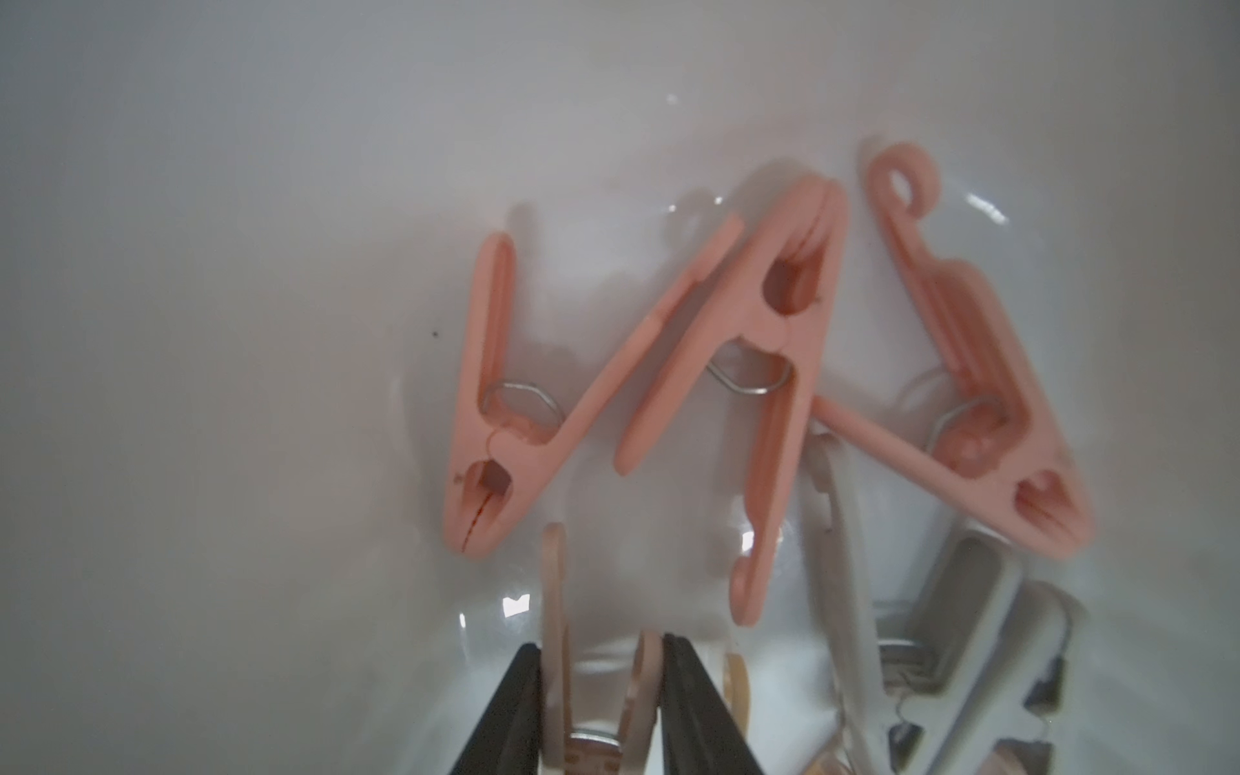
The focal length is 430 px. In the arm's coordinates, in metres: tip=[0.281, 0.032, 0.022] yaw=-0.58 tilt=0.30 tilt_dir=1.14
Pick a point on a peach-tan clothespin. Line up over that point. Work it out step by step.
Peach-tan clothespin: pixel (554, 603)
Spot straight below the gripper: (605, 633)
Gap right in the picture ~ -0.011 m
Gap up in the picture ~ 0.015 m
Picture right, in the arm's axes = (cos(yaw), sin(yaw)) = (cos(-0.58), sin(-0.58)) = (0.836, -0.548)
Picture up, in the arm's axes = (-sin(yaw), cos(yaw)) = (0.548, 0.836)
Move = gap right * picture right + gap up * picture up = -0.011 * (0.836, -0.548) + 0.015 * (0.548, 0.836) = (-0.001, 0.019) m
Goal = tip + move = (0.281, 0.032) + (-0.001, 0.019) = (0.280, 0.051) m
Distance to move = sqrt((-0.001)**2 + 0.019**2) = 0.019 m
Lined up before the move (within 0.02 m)? 0.019 < 0.02, so yes
